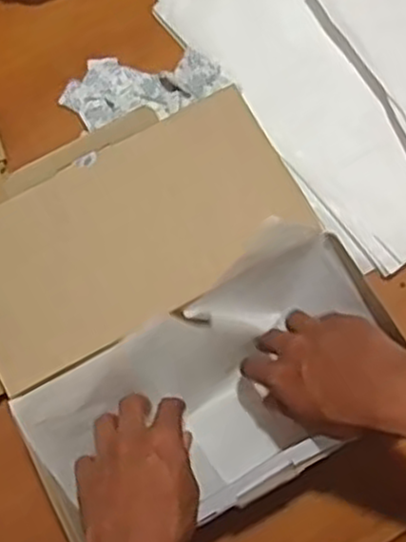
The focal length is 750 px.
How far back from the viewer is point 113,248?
62.0 cm

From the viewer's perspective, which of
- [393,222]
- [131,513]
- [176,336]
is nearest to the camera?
[131,513]

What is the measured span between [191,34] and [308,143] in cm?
15.8

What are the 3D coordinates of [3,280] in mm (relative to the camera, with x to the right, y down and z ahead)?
(-159, 7, 586)

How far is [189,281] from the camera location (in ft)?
2.06

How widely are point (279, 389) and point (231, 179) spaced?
186 mm

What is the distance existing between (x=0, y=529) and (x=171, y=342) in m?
0.25

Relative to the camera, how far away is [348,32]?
707 mm

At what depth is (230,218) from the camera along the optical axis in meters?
0.63

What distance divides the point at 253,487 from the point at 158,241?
210mm

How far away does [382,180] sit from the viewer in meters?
0.70

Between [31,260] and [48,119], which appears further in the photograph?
[48,119]

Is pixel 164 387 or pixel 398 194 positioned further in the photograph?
pixel 398 194

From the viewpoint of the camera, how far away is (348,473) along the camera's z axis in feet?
2.09

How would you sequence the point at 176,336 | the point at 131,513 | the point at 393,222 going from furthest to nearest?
the point at 393,222, the point at 176,336, the point at 131,513

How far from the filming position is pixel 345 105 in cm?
71.6

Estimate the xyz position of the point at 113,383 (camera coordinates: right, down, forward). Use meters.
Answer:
(-0.070, 0.087, 0.577)

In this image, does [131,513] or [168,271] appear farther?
[168,271]

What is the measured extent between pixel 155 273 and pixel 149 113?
0.13m

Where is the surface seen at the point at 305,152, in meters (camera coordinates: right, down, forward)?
(0.096, -0.112, 0.706)

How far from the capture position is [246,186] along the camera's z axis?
624mm

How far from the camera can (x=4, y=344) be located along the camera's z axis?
580 mm

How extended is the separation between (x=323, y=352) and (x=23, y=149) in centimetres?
36.6
